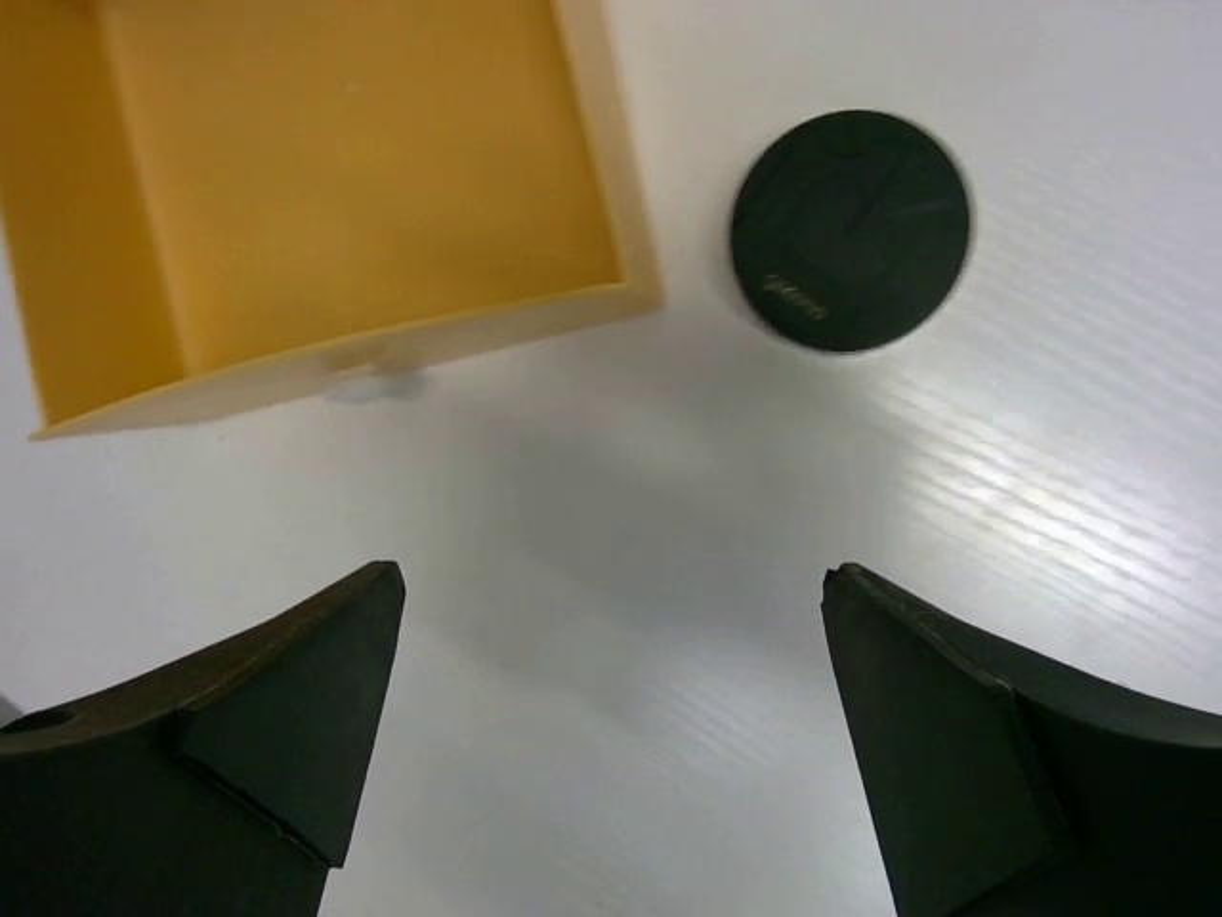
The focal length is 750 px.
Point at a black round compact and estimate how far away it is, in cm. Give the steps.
Position in the image: (850, 230)
Edges: (850, 111), (850, 352)
Size in pixels = 352 - 111 = 241 px
Real size: about 6.2 cm
Depth = focal length * real size / size in pixels = 750 * 6.2 / 241 = 19.3 cm
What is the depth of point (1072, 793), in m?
0.068
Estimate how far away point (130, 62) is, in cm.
26.9
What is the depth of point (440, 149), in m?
0.244
